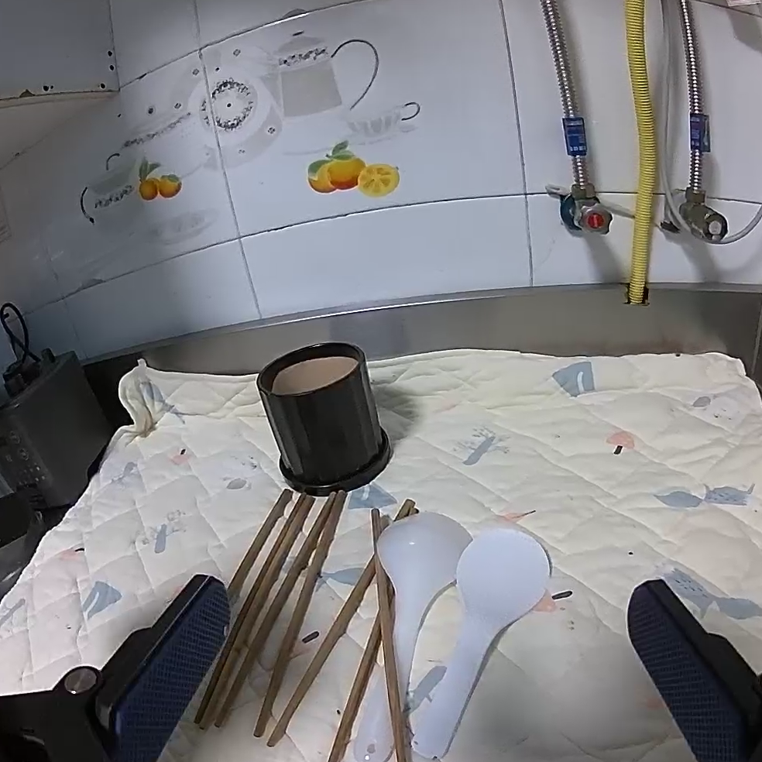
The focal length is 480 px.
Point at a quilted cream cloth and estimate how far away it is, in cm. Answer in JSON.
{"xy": [618, 461], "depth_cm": 41.8}
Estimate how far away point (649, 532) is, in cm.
34.3
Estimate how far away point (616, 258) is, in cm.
48.5
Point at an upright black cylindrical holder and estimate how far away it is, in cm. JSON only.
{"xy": [327, 419], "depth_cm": 40.1}
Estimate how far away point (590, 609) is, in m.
0.30
